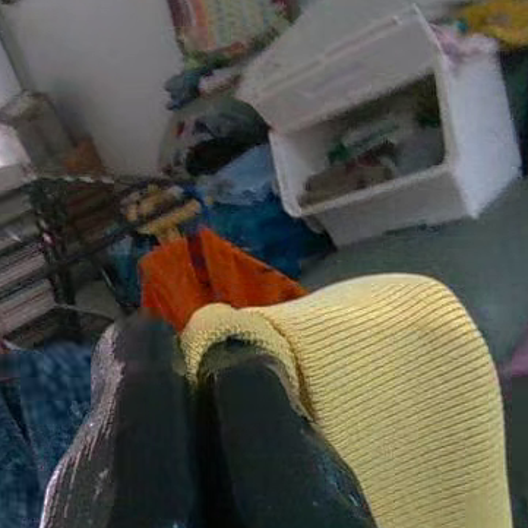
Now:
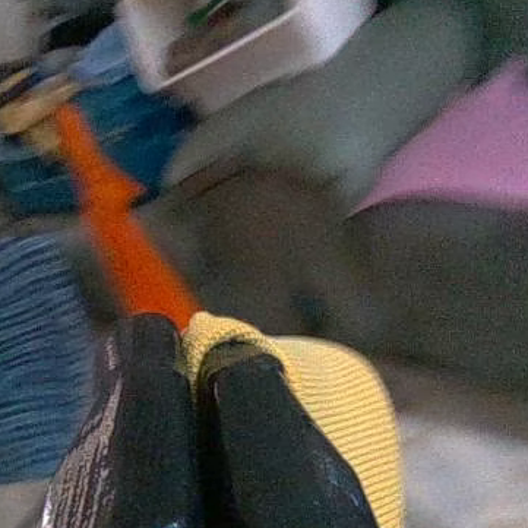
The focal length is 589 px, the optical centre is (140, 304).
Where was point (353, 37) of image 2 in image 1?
[496, 198]
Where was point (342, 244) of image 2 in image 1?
hidden
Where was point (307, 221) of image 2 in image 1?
hidden
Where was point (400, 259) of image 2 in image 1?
out of view
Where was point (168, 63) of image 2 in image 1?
[307, 194]
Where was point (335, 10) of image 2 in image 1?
[482, 171]
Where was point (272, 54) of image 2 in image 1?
[411, 204]
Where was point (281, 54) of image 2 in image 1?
[420, 205]
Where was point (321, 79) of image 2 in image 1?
[460, 236]
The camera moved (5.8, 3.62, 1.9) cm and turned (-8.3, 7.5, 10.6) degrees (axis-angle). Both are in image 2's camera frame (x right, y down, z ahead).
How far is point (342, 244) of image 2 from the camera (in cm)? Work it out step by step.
Match in image 1: hidden, so can't triangulate
Depth by eye: about 93.2 cm
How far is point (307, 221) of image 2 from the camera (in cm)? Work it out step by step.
Match in image 1: hidden, so can't triangulate
Depth by eye: about 95.5 cm
